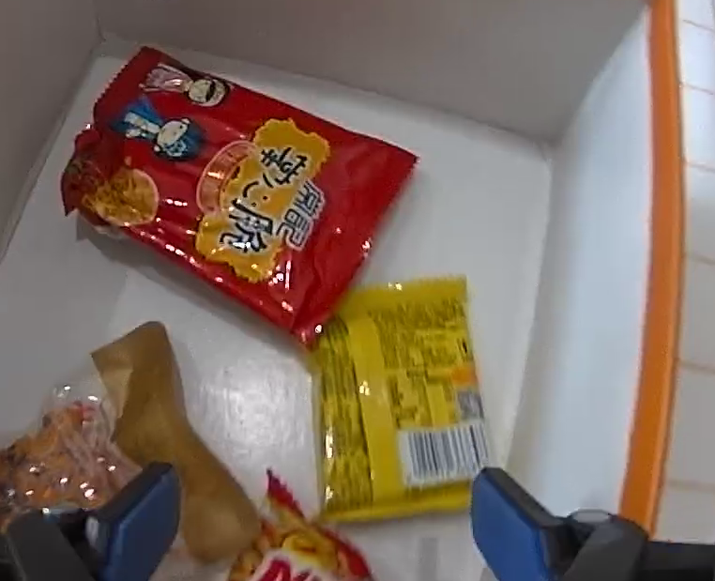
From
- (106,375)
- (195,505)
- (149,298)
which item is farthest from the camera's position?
(149,298)

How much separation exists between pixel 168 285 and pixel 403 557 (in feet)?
0.434

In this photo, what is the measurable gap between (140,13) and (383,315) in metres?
0.162

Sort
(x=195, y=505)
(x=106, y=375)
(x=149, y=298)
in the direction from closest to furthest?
(x=195, y=505)
(x=106, y=375)
(x=149, y=298)

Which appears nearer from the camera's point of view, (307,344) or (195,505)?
(195,505)

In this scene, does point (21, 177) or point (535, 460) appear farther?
point (21, 177)

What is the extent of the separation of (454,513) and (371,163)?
0.434 ft

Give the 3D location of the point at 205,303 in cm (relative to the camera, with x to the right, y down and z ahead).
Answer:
(-5.7, 0.5, 25.9)

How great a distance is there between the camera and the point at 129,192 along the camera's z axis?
0.791 feet

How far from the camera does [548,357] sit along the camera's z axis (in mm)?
236

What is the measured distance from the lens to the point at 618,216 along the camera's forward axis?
7.80 inches

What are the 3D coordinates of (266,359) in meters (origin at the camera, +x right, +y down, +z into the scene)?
(-0.033, 0.025, 0.255)

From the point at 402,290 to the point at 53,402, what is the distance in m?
0.136

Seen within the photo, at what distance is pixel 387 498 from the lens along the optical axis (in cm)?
22.3

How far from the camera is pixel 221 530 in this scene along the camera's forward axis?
0.665 feet

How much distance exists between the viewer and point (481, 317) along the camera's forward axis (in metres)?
0.266

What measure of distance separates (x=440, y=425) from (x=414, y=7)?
0.483 ft

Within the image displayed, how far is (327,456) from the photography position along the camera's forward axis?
230mm

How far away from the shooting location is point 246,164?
0.818 ft

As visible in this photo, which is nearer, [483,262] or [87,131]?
[87,131]

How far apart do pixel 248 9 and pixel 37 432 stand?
0.577 ft

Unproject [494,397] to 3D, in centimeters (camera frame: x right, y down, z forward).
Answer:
(5.1, 3.9, 25.6)

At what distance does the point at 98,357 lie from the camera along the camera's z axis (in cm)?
23.6
